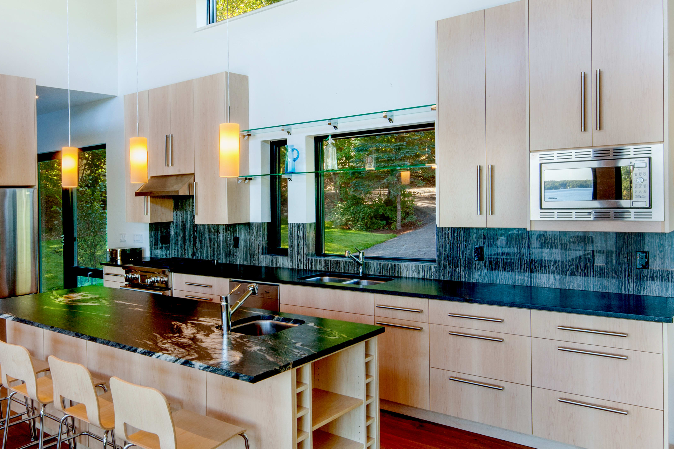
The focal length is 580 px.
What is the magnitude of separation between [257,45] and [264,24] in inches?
7.3

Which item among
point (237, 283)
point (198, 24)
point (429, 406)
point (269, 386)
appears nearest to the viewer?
point (269, 386)

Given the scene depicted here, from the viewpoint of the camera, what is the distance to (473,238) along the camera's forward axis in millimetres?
4162

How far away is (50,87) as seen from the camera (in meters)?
5.72

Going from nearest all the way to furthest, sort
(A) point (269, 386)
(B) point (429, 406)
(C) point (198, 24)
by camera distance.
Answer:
1. (A) point (269, 386)
2. (B) point (429, 406)
3. (C) point (198, 24)

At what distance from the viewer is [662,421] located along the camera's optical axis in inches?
120

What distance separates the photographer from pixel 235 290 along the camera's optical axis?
2821 mm

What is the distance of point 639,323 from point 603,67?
4.44 feet

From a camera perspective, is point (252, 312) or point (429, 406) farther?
point (429, 406)

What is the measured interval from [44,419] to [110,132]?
3.75 meters

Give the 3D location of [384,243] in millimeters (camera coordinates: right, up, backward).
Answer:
(359, -157, -4712)

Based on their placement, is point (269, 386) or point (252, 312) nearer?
point (269, 386)

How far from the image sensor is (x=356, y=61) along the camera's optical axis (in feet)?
15.4

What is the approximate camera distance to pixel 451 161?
3904 mm

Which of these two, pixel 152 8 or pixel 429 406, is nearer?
pixel 429 406

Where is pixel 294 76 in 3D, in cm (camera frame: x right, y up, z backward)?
(-38, 129, -508)

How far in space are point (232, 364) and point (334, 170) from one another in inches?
99.9

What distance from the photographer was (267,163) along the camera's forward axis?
5.34 metres

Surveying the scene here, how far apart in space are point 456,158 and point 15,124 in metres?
3.84

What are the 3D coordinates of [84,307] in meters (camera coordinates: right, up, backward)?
(-1.52, -0.50, -3.33)

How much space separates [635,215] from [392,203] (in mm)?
1815

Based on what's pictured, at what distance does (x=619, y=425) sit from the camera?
3.16 m

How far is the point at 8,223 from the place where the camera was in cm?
480
